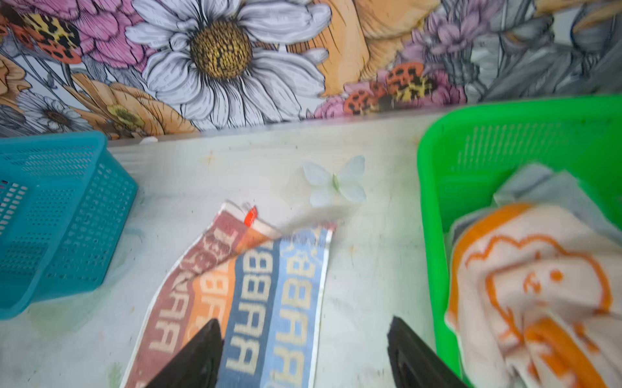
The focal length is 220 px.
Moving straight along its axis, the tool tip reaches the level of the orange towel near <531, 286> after 9 cm.
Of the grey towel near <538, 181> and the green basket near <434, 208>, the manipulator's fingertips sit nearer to the green basket.
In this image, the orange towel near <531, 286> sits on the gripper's right.
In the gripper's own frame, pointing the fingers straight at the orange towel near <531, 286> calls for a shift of 23 cm to the right and 8 cm down.
